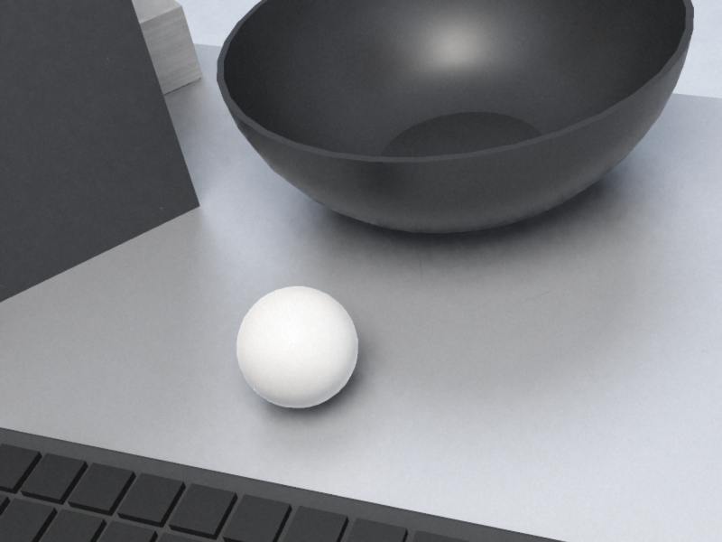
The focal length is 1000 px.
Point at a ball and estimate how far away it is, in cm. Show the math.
Position in the image: (297, 347)
Endpoints: (236, 347), (357, 347)
Size in pixels = 357 − 236 = 121 px
Actual size ≈ 4.2 cm
Depth = focal length × actual size ÷ size in pixels = 1000 × 4.2 ÷ 121 = 34.7 cm
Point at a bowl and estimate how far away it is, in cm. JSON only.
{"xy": [450, 100], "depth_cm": 48.9}
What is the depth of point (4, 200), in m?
0.413
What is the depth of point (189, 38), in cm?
54.4
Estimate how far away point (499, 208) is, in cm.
36.3
